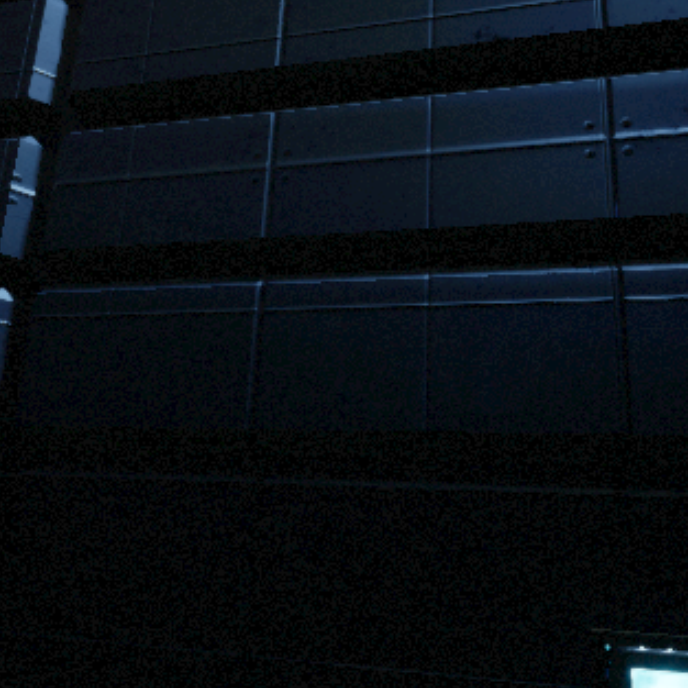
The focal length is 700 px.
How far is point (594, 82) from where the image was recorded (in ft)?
10.9

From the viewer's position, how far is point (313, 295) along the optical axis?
318 cm

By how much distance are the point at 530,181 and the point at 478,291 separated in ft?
1.82

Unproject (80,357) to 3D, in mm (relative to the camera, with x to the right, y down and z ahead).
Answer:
(-1269, 64, 3266)

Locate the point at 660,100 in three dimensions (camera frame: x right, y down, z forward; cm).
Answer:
(133, -103, 323)

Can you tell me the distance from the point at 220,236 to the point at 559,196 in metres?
1.52

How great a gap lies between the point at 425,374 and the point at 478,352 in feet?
0.76

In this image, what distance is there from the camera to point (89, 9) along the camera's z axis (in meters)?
4.01

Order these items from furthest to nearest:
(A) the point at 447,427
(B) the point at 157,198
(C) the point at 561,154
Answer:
1. (B) the point at 157,198
2. (C) the point at 561,154
3. (A) the point at 447,427

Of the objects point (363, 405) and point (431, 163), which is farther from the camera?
point (431, 163)

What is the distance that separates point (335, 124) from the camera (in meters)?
3.47

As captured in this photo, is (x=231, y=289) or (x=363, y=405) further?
(x=231, y=289)

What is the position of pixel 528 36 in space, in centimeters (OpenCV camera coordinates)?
(83, -141, 346)

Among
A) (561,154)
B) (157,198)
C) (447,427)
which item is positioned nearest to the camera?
(447,427)

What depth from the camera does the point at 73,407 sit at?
3.18m

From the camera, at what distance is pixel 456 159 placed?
3299 millimetres

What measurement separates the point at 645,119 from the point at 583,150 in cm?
28

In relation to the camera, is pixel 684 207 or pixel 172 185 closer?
pixel 684 207

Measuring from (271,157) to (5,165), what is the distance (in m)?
1.50

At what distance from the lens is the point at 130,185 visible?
3554 millimetres

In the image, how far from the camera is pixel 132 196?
3.53 m

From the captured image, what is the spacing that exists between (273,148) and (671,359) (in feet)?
6.57

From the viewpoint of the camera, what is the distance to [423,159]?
3.33 meters
